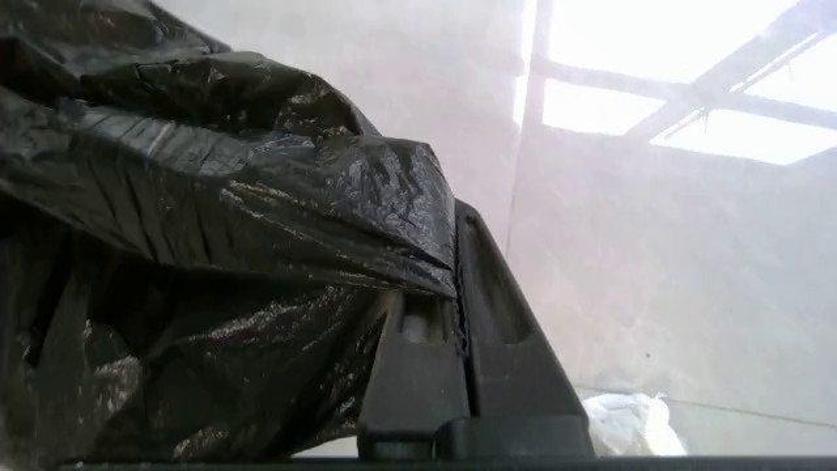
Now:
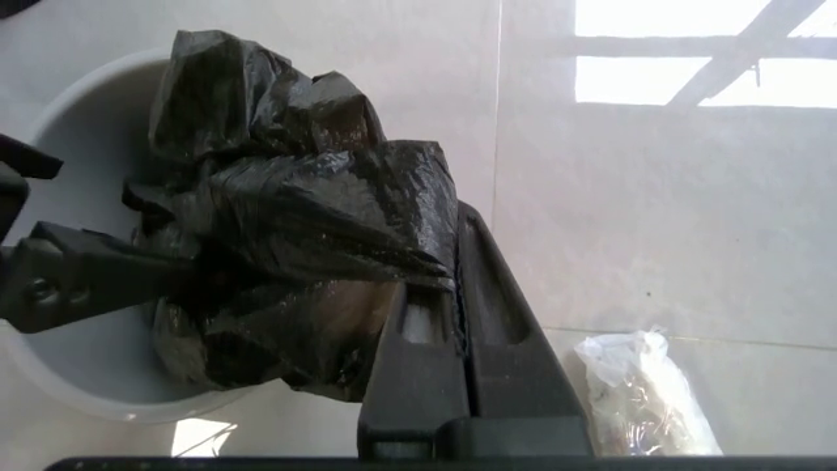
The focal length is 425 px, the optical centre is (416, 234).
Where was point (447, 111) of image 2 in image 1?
[468, 144]
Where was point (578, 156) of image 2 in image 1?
[594, 209]
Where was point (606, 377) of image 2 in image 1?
[612, 444]
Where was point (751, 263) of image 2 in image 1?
[742, 334]
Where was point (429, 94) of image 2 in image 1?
[451, 123]
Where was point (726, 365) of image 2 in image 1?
[712, 431]
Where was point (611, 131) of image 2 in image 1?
[627, 188]
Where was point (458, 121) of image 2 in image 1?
[478, 156]
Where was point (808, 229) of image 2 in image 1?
[793, 306]
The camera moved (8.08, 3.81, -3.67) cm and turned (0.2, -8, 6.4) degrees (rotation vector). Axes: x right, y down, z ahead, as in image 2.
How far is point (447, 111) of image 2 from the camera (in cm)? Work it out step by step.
Match in image 1: (468, 144)
Lens distortion: small
Without the rotation = (468, 144) rotated by (-0.2, 8, -6.4) degrees = (519, 135)
Parallax in x = 519 - 447 = 72 px
Pixels from centre = 519 - 416 = 103 px
Depth = (focal length * move right - pixels from centre * move ahead) / parallax = (425 * 8.08 - 103 * (-3.67)) / 72 = (3434 - (-378.01)) / 72 = 3812.01 / 72 = 52.9 cm
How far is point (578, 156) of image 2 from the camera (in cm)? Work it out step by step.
Match in image 1: (594, 209)
Lens distortion: small
Without the rotation = (594, 209) rotated by (-0.2, 8, -6.4) degrees = (664, 184)
Parallax in x = 664 - 578 = 86 px
Pixels from centre = 664 - 416 = 248 px
Depth = (focal length * move right - pixels from centre * move ahead) / parallax = (425 * 8.08 - 248 * (-3.67)) / 86 = (3434 - (-910.16)) / 86 = 4344.16 / 86 = 50.5 cm
